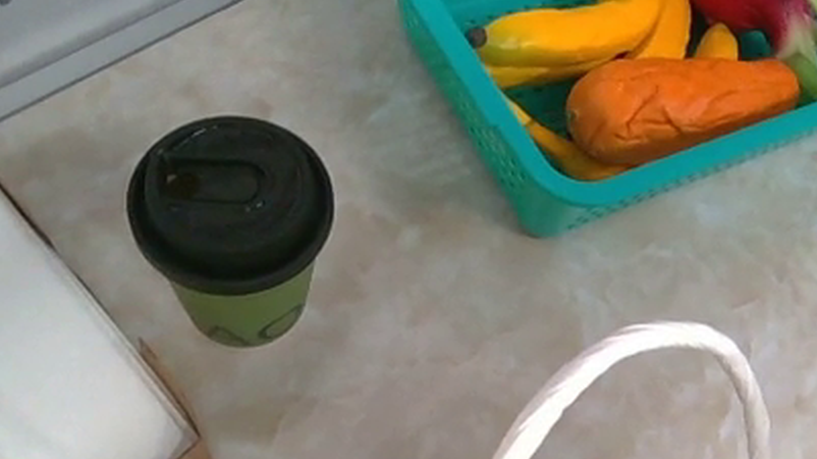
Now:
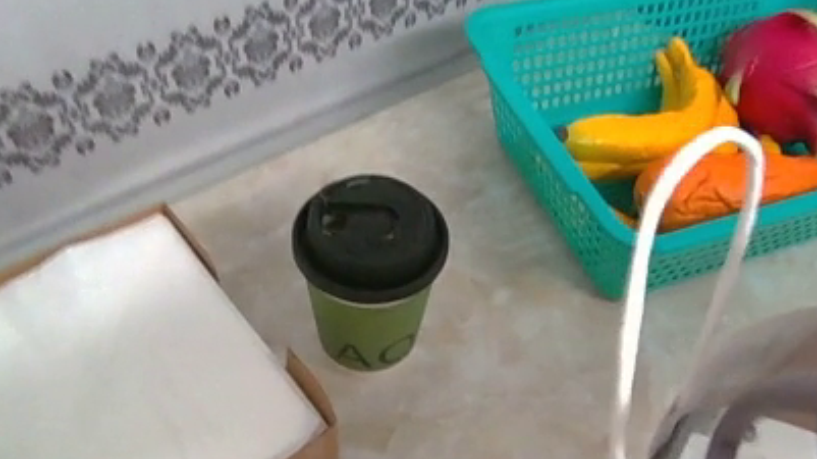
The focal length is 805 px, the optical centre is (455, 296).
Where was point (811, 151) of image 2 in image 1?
[773, 48]
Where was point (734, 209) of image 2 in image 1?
[684, 135]
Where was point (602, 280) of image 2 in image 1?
[526, 216]
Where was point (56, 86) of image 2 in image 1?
out of view
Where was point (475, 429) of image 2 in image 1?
[379, 409]
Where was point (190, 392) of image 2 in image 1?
[16, 402]
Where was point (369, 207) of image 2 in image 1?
[227, 163]
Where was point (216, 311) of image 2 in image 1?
[47, 288]
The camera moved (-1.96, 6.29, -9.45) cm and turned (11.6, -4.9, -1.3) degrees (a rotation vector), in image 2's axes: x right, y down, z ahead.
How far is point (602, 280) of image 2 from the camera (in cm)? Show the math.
Match in image 1: (526, 216)
Lens distortion: small
Corrected for the turn = (526, 216) rotated by (-11.6, 4.9, 1.3) degrees = (596, 382)
Disparity in y = 382 − 280 = 102 px
Pixels from centre = 382 − 296 = 86 px
Depth = (focal length × move down − pixels from centre × move ahead) ÷ disparity = (805 × 6.29 − 86 × (-9.45)) ÷ 102 = (5063.45 − (-812.7)) ÷ 102 = 5876.15 ÷ 102 = 57.6 cm
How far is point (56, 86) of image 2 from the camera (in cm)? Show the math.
Match in image 1: out of view, so can't triangulate
Depth by eye ≈ 53.2 cm
